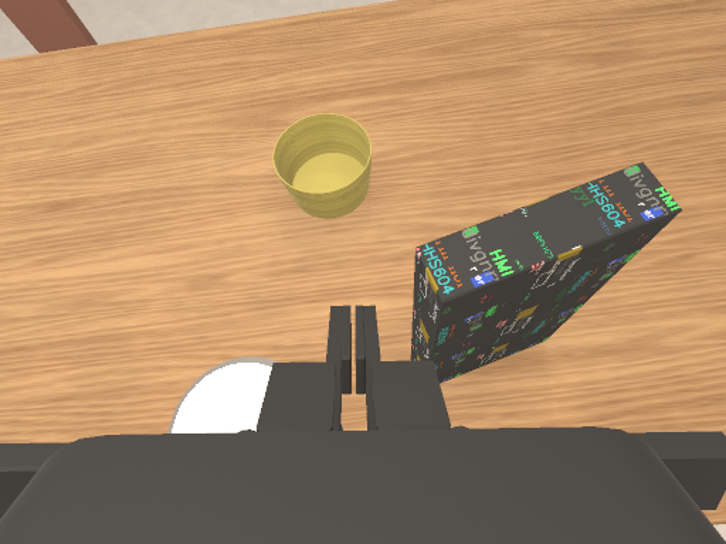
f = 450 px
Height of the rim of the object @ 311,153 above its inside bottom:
1.7 inches
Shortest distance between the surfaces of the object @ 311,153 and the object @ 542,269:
5.1 inches
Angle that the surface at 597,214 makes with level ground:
0 deg
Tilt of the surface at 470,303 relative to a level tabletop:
90 deg
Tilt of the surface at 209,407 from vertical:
90 deg
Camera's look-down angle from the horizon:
65 deg
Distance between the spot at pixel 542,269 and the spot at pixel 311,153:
11.2 inches
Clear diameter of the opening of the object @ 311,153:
3.1 inches
